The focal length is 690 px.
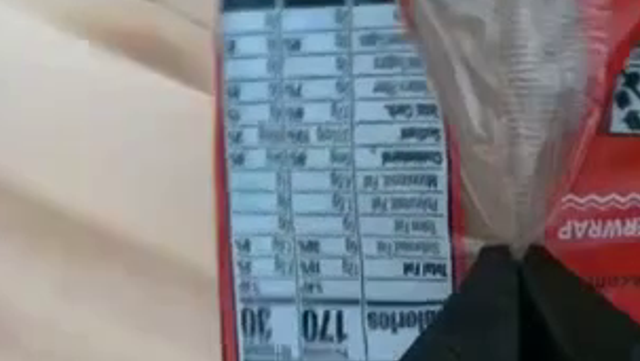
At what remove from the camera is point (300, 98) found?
123mm

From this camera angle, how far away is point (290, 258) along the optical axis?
127mm

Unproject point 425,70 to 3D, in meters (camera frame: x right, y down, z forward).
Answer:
(0.019, -0.019, 0.117)

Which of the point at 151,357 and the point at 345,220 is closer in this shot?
the point at 345,220

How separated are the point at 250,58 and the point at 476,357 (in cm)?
7.5

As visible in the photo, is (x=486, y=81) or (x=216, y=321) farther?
(x=216, y=321)

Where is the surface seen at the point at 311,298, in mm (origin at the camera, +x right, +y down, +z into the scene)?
(-1, 21, 127)

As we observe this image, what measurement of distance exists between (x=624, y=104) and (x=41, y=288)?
162mm

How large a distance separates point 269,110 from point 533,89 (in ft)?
0.153

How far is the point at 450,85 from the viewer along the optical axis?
116mm

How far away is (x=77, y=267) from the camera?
200 millimetres

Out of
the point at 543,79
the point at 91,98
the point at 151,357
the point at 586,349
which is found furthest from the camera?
the point at 151,357

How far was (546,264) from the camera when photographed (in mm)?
93

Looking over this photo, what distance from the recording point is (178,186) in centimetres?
18.4

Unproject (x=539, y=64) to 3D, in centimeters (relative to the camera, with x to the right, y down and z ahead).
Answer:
(3.8, -2.0, 11.3)

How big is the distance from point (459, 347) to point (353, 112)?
6.0 cm

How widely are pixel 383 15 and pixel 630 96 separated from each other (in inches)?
1.82

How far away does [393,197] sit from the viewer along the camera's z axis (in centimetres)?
12.1

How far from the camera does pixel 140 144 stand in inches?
7.19

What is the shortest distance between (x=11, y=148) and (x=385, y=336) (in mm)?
117

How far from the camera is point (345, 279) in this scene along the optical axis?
0.125 metres

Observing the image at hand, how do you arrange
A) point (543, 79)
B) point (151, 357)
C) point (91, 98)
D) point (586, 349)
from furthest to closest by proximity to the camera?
point (151, 357)
point (91, 98)
point (543, 79)
point (586, 349)

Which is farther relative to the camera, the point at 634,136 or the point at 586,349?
the point at 634,136
